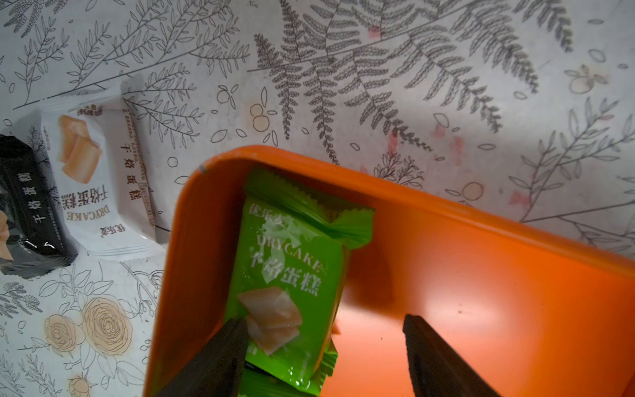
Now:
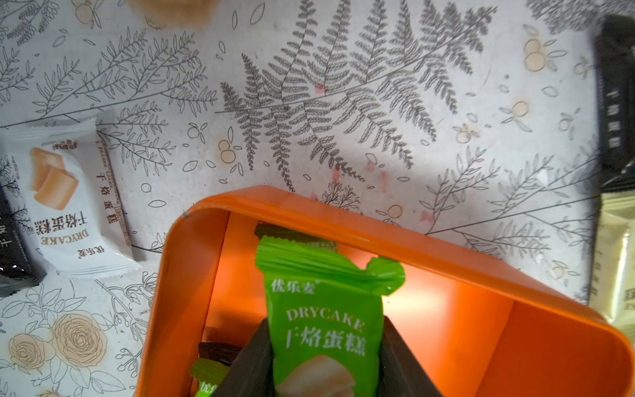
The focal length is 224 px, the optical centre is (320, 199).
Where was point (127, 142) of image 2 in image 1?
[154, 111]
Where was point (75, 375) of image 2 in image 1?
[103, 363]
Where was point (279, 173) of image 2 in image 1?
[320, 142]
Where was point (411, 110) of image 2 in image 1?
[501, 50]
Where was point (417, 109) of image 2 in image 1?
[510, 49]
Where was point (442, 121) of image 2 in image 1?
[548, 64]
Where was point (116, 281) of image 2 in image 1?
[142, 265]
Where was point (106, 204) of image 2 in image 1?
[129, 179]
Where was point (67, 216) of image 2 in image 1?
[92, 191]
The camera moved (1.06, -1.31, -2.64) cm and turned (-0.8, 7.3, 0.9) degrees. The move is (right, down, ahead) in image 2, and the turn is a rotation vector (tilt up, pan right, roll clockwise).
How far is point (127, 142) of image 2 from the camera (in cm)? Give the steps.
In image 1: (154, 111)
Lens distortion: small
Corrected for the turn = (154, 111) rotated by (0.8, -7.3, -0.9) degrees = (102, 100)
Parallax in y = 100 - 142 = -42 px
Pixels from centre = 100 - 199 = -99 px
Depth = (focal length · move down - pixels from centre · move ahead) / parallax = (224 · (-1.31) - (-99) · (-2.64)) / (-42) = (-293.44 - 261.36) / (-42) = -554.8 / (-42) = 13.2 cm
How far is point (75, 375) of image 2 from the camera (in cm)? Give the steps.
In image 1: (103, 363)
Lens distortion: small, but non-square pixels can throw off triangulation
Depth ≈ 15.9 cm
